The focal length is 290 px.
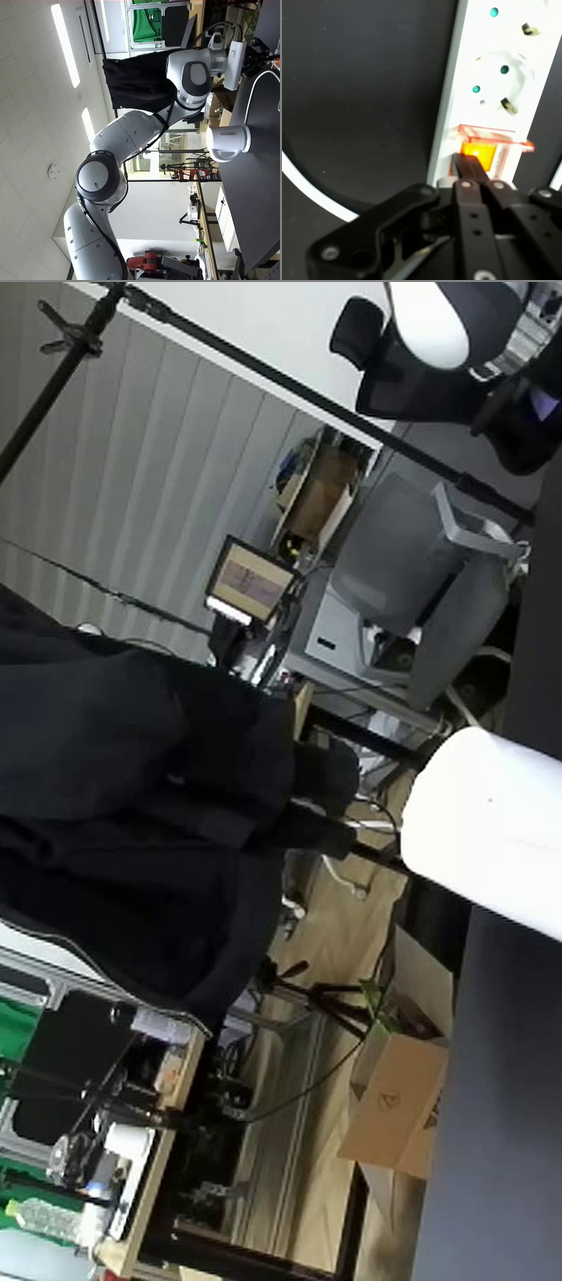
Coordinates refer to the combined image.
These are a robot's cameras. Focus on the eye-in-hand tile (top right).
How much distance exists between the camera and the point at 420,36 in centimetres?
17.8

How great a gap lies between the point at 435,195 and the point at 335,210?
0.416 feet

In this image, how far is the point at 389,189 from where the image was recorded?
0.739ft

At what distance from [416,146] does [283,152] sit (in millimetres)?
98

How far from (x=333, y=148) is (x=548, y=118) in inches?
6.14

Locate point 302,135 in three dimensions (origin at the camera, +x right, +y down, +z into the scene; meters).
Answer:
(-0.086, -0.003, 0.204)

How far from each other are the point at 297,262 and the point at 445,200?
0.065 m

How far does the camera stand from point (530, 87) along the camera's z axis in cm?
17.2

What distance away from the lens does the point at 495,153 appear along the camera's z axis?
0.177 meters

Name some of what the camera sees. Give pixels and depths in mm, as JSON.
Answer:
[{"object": "orange switch", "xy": [484, 153], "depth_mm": 175}, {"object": "black table", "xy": [375, 97], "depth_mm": 194}]

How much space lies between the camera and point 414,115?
0.656ft

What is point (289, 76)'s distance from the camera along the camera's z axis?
0.611 feet

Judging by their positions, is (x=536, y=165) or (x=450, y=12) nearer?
(x=450, y=12)

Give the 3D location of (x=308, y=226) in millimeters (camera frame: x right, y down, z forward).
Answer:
(-96, 73, 239)

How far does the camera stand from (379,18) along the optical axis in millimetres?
173

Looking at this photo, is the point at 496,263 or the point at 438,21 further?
the point at 438,21

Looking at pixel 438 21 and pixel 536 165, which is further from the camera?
pixel 536 165

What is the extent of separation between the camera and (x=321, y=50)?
180 mm
